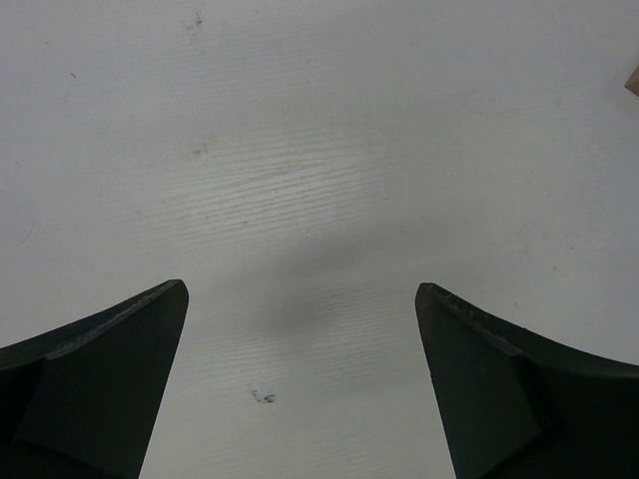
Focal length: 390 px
Q1. What's farther from the viewpoint: the spot at pixel (464, 322) or the spot at pixel (320, 396)?
A1. The spot at pixel (320, 396).

Q2. What is the distance between the camera and the spot at pixel (192, 402)?
A2. 28.4 centimeters.

Q3. I want to know how far the spot at pixel (608, 105) is from the camera.
A3. 28.1 centimeters.

Q4. From the camera's point of view, how much farther is the spot at pixel (149, 71) than the spot at pixel (146, 430)?
A4. 15.4 centimeters.

